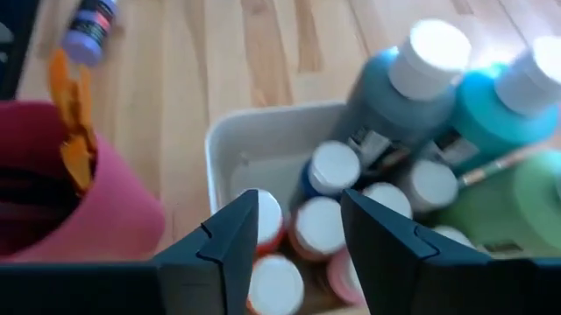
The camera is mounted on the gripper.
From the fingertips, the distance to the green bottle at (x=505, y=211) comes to 9.6 cm.
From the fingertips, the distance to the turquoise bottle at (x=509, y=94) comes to 11.0 cm.
